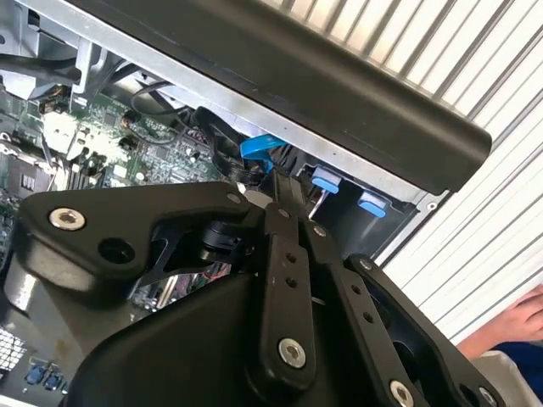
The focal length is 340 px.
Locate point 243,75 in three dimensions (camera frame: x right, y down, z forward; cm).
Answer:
(-1.2, -5.9, 15.5)

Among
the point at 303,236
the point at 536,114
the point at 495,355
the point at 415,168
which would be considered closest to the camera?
the point at 303,236

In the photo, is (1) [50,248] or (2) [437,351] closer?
(1) [50,248]

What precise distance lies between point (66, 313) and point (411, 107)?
0.157 metres

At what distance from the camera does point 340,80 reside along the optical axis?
15.3cm

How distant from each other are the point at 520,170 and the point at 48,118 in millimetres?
482

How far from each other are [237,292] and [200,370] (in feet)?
0.082

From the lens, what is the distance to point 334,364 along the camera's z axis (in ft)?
0.251

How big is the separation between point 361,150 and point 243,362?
0.416 ft

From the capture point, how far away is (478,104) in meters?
0.304

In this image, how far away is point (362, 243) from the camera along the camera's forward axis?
0.235 m

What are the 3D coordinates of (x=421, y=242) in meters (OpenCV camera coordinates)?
(0.178, 0.048, 0.394)

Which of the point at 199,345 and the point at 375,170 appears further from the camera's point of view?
the point at 375,170

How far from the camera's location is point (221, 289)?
8.2cm

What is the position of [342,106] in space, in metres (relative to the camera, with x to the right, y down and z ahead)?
(0.034, -0.045, 0.158)

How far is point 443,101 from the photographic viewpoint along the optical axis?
0.306 metres

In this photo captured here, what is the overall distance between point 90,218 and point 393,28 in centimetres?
28.8

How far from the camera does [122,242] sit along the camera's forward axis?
2.95 inches

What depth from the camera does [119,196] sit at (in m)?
0.087

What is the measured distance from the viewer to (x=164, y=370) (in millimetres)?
58

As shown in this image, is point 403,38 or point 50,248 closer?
point 50,248

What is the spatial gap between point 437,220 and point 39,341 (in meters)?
0.387

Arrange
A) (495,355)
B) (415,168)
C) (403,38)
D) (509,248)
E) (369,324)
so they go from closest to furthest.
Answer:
(369,324) < (415,168) < (403,38) < (509,248) < (495,355)
